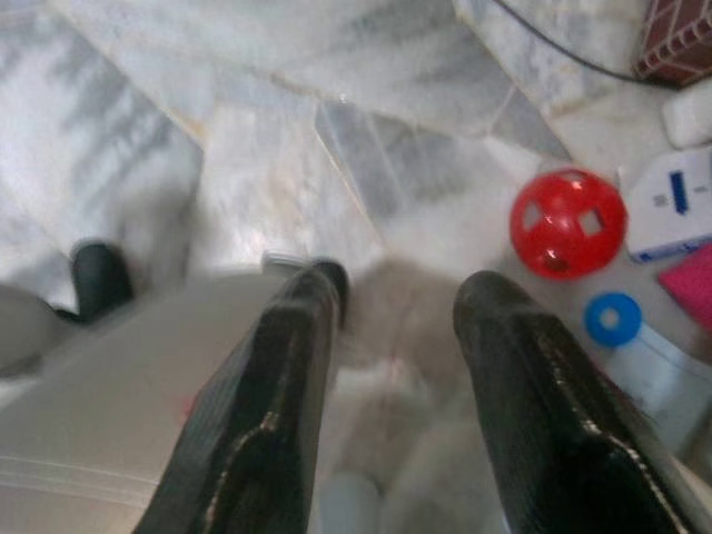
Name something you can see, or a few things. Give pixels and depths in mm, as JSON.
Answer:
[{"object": "blue cap", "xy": [610, 318], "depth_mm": 635}, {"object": "white pack", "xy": [673, 201], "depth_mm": 620}]

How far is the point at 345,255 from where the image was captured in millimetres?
638

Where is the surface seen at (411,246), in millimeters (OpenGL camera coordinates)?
(78, 20, -640)

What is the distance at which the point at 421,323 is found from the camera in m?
0.646

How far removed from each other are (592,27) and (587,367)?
0.722m

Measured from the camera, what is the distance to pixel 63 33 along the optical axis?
2.025 feet

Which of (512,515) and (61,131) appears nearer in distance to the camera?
(512,515)

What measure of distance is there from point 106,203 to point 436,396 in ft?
1.772

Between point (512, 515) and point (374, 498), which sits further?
point (374, 498)

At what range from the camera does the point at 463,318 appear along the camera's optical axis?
0.095m

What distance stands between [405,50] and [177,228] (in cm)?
40.2

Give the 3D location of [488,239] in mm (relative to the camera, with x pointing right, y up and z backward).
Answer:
(189, 29, -641)

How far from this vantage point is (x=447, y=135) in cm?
63.3

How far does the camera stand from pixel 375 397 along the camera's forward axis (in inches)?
25.53

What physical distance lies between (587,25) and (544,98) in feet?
0.380

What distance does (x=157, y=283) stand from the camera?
2.082 feet

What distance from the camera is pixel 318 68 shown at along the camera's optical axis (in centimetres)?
62.3
